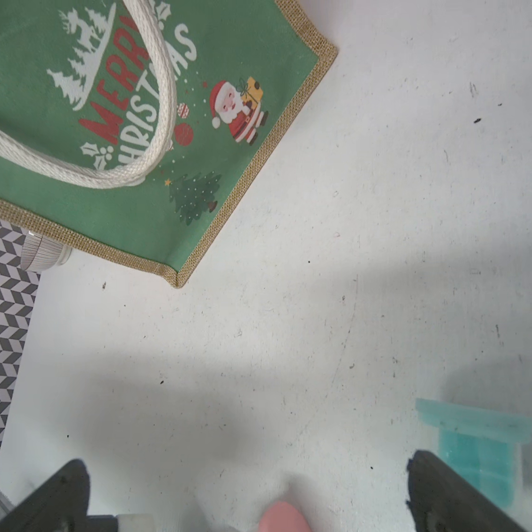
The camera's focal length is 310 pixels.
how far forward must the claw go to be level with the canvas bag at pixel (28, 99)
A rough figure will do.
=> 6 inches
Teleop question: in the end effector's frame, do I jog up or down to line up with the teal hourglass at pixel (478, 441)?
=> down
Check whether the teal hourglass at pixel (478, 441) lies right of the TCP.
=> yep
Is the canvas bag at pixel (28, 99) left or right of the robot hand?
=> left
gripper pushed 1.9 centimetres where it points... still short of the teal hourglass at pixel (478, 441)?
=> yep
